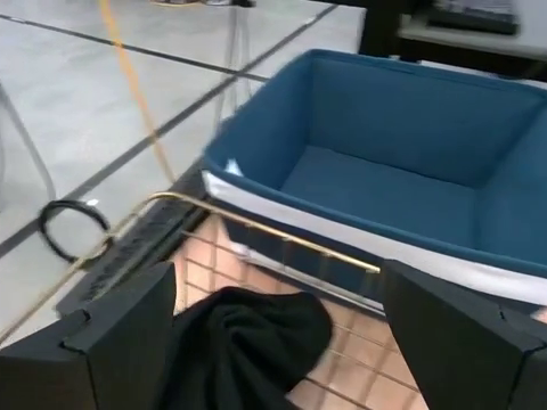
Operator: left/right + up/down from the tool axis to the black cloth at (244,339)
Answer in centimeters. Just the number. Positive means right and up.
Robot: -0.8, -11.3
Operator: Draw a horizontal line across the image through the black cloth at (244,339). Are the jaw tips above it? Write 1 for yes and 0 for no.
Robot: 1
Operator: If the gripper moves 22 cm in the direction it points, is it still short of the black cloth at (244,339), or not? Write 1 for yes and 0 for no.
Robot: 0
